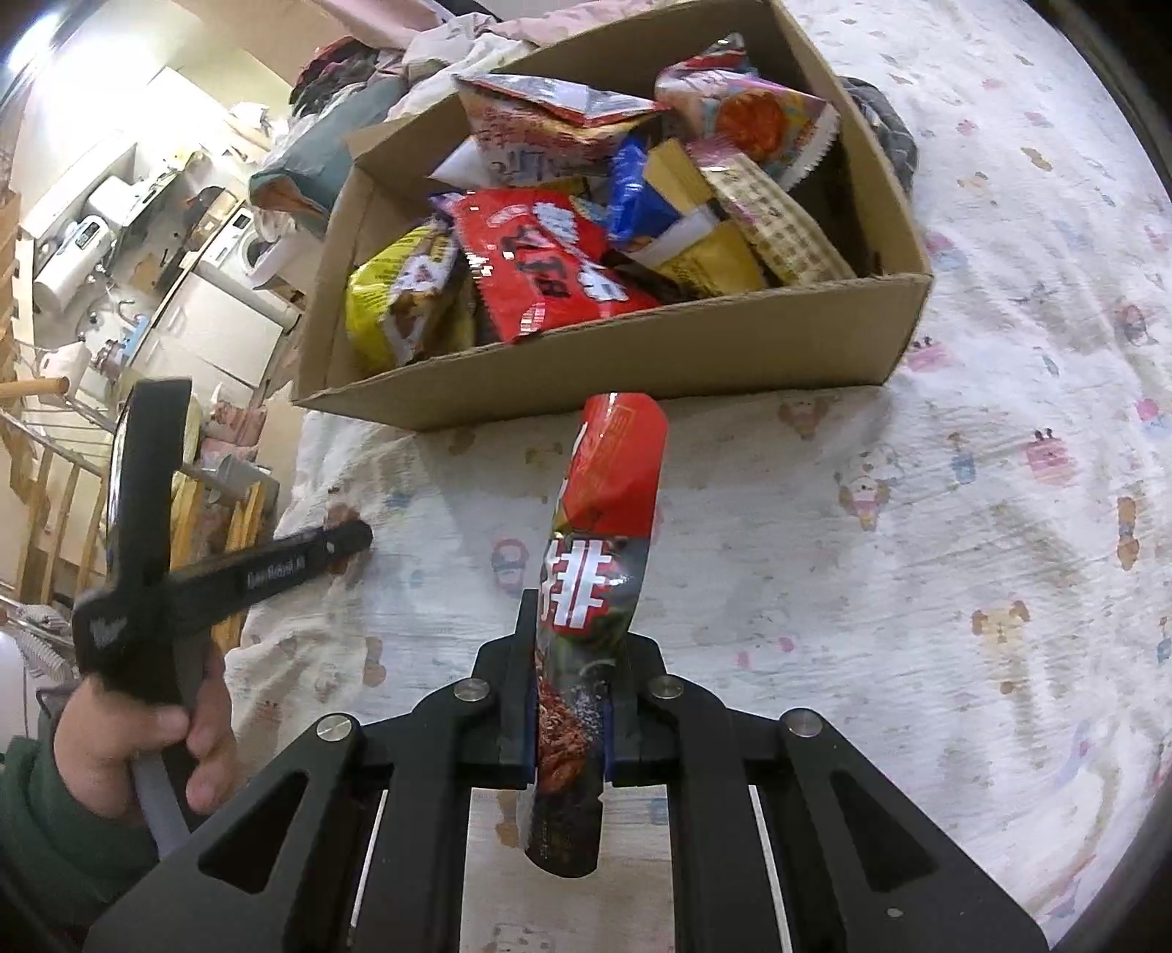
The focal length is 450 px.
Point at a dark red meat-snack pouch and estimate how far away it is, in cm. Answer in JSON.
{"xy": [600, 541], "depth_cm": 7.8}
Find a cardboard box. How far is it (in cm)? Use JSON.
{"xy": [844, 332], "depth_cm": 11.3}
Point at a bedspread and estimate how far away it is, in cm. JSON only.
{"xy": [934, 561], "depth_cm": 11.5}
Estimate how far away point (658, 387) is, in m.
0.182
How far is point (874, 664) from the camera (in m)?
0.114
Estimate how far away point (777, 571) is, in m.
0.148
